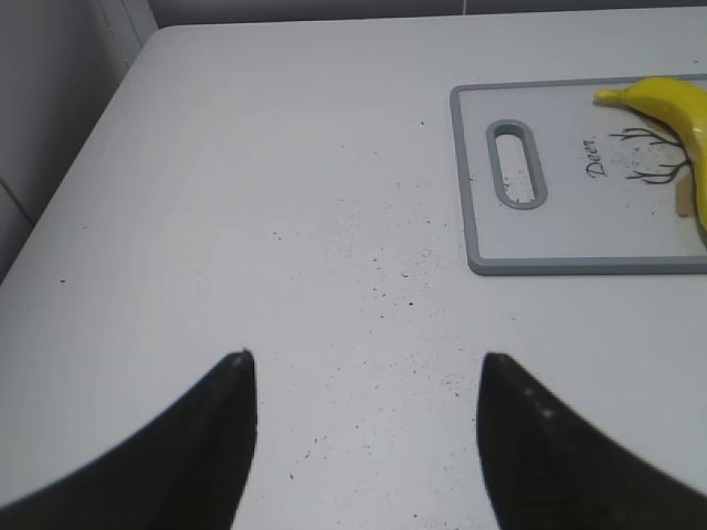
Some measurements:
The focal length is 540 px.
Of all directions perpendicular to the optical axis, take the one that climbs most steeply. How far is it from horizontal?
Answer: 37 degrees
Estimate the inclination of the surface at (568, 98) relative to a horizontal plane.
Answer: 1 degree
